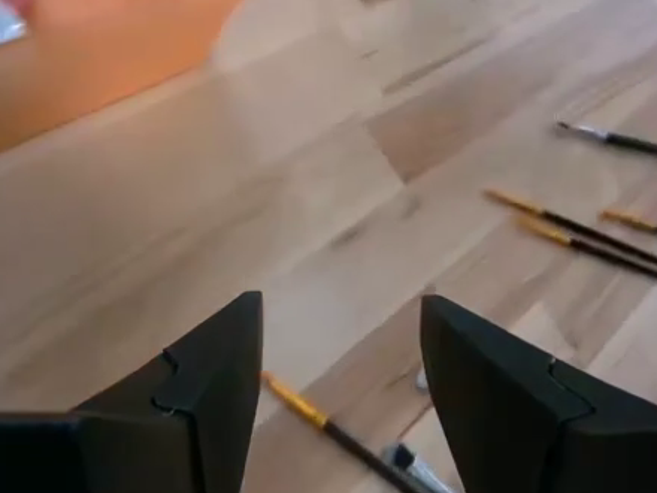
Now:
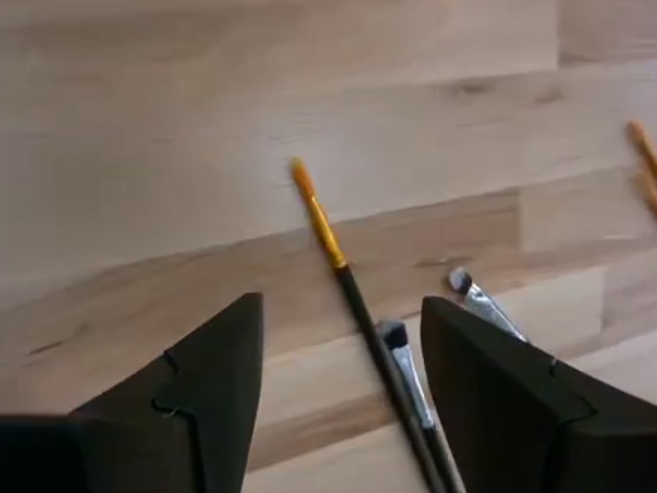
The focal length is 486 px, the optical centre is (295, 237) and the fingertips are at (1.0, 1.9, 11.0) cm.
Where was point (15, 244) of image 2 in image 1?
out of view
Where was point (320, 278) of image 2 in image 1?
[313, 441]
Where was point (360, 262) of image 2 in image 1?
[339, 409]
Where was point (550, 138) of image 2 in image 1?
[432, 234]
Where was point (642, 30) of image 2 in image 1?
[450, 128]
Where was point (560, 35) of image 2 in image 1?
[394, 164]
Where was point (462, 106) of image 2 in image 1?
[353, 248]
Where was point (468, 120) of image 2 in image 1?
[363, 256]
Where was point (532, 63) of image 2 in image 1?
[385, 193]
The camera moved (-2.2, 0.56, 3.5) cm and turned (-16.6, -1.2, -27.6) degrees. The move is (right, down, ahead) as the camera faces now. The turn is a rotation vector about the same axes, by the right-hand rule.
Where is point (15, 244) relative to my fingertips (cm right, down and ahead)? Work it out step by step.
In image 1: out of view, so can't triangulate
Depth by eye ~ 13.4 cm
Right of the camera = (x - centre x) * depth / focal length = (15 - 295) * 13.4 / 486 = -7.7 cm
Down from the camera = (y - centre y) * depth / focal length = (244 - 237) * 13.4 / 486 = 0.2 cm
From the fingertips = (right, down, depth) - fingertips = (-7.7, 0.2, 13.4) - (1.0, 1.9, 11.0) = (-8.7, -1.7, 2.4) cm
Between the fingers? no
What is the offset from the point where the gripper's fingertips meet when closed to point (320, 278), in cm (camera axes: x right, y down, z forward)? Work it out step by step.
In image 1: (313, 441)
Lens distortion: small
Without the rotation = (313, 441) rotated by (16.6, 1.2, 27.6) degrees = (264, 283)
Parallax in x = 264 - 320 = -56 px
Pixels from centre = 264 - 295 = -31 px
Depth = (focal length * move right - pixels from centre * move ahead) / parallax = (486 * (-2.2) - (-31) * 3.5) / (-56) = (-1069.2 - (-108.5)) / (-56) = -960.7 / (-56) = 17.2 cm
Right of the camera = (x - centre x) * depth / focal length = (320 - 295) * 17.2 / 486 = 0.9 cm
Down from the camera = (y - centre y) * depth / focal length = (278 - 237) * 17.2 / 486 = 1.5 cm
From the fingertips = (right, down, depth) - fingertips = (0.9, 1.5, 17.2) - (1.0, 1.9, 11.0) = (-0.1, -0.4, 6.2) cm
Between the fingers? no
